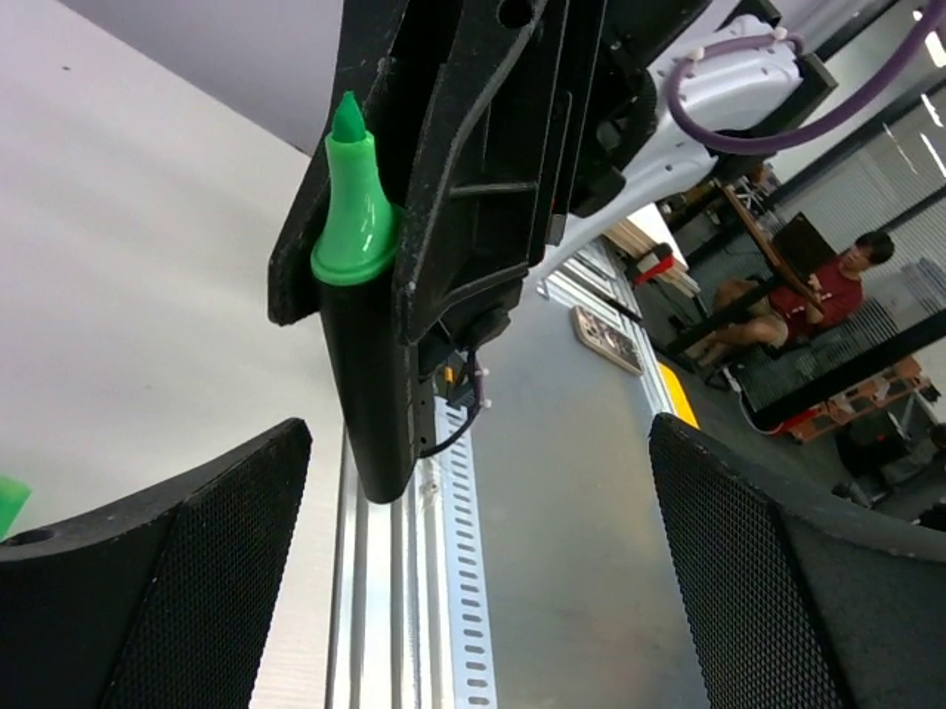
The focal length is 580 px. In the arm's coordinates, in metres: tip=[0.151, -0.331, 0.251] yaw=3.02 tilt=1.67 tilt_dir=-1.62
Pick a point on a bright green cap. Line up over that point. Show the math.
Bright green cap: pixel (356, 247)
Going straight down, the gripper lands at: (163, 682)
Error right in the picture ≈ -0.054 m, ignoring height (the point only appears right of the landing spot because of the viewpoint)
Error up in the picture ≈ -0.010 m, ignoring height (the point only appears above the landing spot because of the viewpoint)
Picture right, in the arm's axes = (cos(yaw), sin(yaw)) = (cos(3.02), sin(3.02)) = (-0.993, 0.121)
Picture up, in the arm's axes = (-sin(yaw), cos(yaw)) = (-0.121, -0.993)
Move = error right × picture right + error up × picture up = -0.054 × (-0.993, 0.121) + (-0.010) × (-0.121, -0.993) = (0.055, 0.003) m
New position = tip + move = (0.151, -0.331) + (0.055, 0.003) = (0.206, -0.328) m
Length of the move = √(0.055² + 0.003²) = 0.055 m
Lined up to begin with (within 0.02 m)? 0.055 ≥ 0.02, so no
